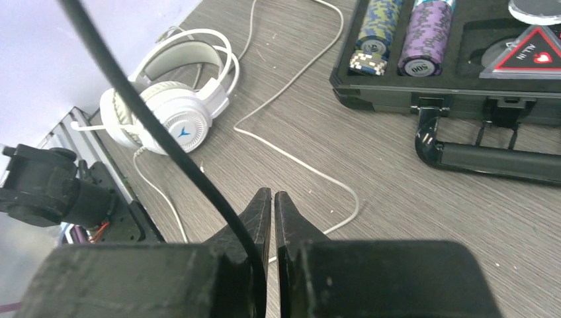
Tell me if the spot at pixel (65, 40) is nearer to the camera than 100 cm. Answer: Yes.
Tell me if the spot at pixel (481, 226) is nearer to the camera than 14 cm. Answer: No.
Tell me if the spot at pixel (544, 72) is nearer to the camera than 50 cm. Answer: Yes.
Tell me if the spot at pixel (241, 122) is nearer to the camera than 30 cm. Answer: No.
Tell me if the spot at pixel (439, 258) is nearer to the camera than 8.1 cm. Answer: Yes.
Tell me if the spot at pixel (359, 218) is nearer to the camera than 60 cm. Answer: Yes.
